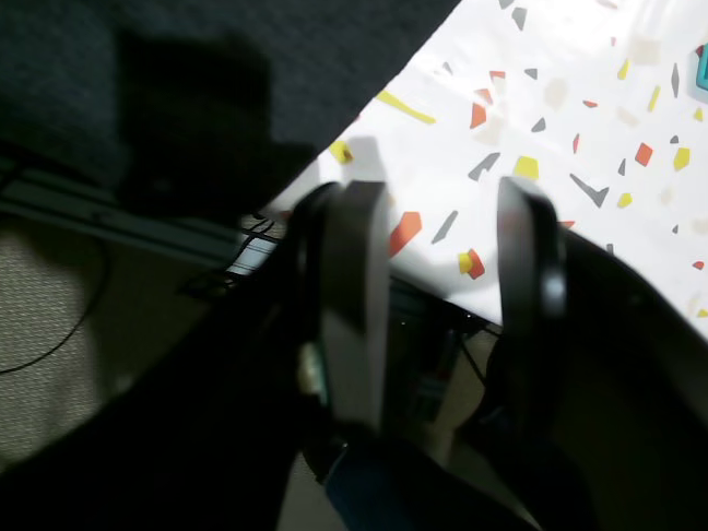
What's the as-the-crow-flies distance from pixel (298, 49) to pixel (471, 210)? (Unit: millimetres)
Roughly 91 millimetres in a straight line.
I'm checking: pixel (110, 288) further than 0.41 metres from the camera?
yes
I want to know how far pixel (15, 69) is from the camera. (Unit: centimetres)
Approximately 18.2 centimetres.
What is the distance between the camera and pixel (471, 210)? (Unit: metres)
Looks like 0.239 metres.
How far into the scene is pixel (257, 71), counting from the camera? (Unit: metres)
Maybe 0.200 metres.
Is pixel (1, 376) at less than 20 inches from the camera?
no
